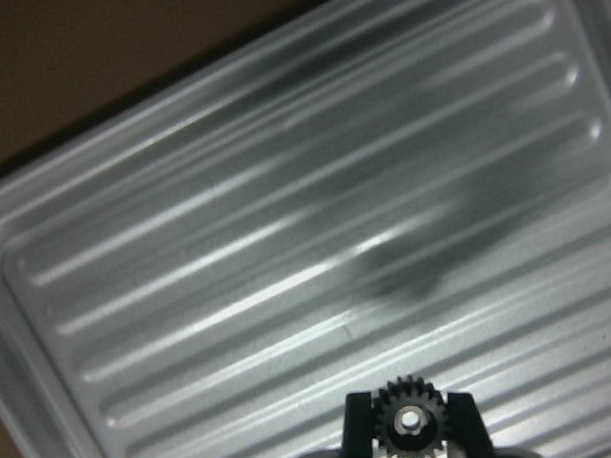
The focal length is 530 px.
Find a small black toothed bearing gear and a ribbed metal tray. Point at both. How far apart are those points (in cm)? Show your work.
Small black toothed bearing gear: at (411, 427), depth ≈ 14.7 cm
Ribbed metal tray: at (453, 180), depth ≈ 20.5 cm
Offset in the image plane ≈ 7.7 cm
Depth offset = 20.5 - 14.7 = 5.8 cm
Distance = √(offset in the image plane² + depth offset²) = √(7.7² + 5.8²) = 9.6 cm
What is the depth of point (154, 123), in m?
0.205
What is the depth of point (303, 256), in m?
0.211
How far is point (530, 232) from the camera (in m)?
0.207
